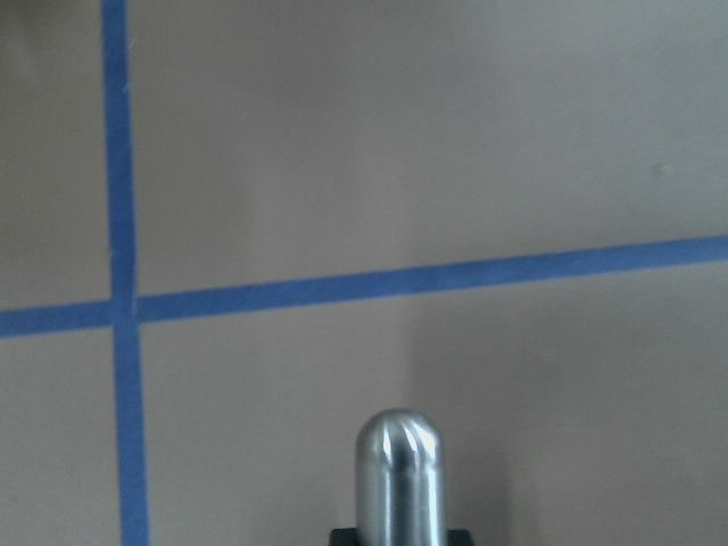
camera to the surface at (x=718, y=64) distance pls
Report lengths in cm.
21.1

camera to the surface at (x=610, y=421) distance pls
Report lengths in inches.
7.7

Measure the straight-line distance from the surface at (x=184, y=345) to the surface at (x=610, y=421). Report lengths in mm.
160

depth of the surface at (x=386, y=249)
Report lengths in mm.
201

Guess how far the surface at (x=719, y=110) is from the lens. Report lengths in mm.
209

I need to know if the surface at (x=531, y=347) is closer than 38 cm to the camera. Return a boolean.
true

